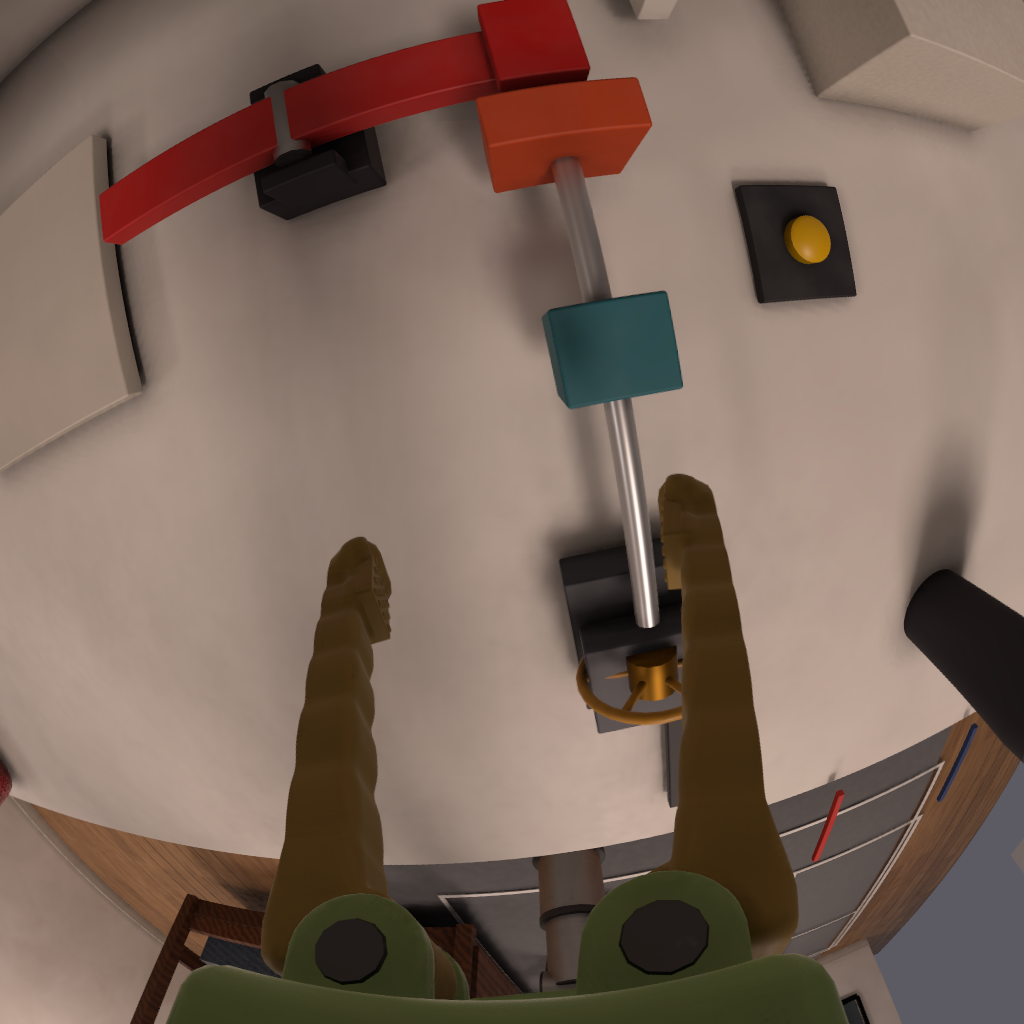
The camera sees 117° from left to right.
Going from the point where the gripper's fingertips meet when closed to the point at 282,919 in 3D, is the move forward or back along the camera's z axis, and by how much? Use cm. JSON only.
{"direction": "back", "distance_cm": 12.8}

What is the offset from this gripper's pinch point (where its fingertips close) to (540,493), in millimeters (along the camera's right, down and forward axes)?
(18, -23, 194)

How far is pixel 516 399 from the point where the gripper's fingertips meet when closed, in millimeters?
192

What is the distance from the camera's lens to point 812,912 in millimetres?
2056

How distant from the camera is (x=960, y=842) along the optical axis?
2.03m

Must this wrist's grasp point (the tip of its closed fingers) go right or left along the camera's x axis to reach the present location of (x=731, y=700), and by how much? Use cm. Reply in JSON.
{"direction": "right", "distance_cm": 3.2}

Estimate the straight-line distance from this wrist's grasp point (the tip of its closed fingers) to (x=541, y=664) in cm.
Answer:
27.5

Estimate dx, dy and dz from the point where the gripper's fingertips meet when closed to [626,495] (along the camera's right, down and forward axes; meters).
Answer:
(0.062, -0.018, 0.104)

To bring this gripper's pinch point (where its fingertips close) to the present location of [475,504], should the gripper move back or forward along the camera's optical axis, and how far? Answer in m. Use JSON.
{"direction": "forward", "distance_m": 0.197}

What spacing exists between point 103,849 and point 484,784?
371.3cm

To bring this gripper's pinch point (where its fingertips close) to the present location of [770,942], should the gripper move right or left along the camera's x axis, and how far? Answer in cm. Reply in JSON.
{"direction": "right", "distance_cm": 2.5}

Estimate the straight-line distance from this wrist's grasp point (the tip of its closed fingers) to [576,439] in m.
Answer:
0.20

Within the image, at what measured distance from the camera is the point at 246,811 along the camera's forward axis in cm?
51.3

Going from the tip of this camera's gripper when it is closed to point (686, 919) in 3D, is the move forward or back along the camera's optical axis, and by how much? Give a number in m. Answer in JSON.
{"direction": "back", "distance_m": 0.136}

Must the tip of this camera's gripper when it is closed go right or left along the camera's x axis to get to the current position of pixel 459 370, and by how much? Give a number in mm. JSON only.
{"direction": "left", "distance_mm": 39}

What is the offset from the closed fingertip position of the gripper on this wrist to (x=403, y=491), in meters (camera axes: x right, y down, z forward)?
(-0.084, -0.024, 0.194)

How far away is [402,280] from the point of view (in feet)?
1.04

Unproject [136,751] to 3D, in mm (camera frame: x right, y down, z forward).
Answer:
(-510, 325, 490)

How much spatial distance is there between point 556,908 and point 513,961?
7.471 feet

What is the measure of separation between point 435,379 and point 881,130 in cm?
44.7
